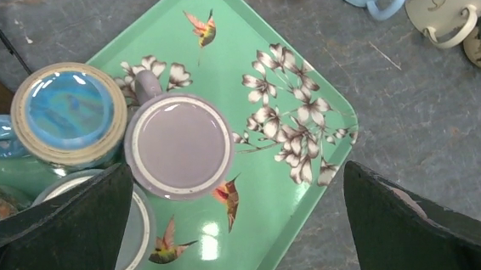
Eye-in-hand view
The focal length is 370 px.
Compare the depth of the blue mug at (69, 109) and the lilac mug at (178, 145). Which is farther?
the lilac mug
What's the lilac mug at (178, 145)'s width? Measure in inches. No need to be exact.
4 inches
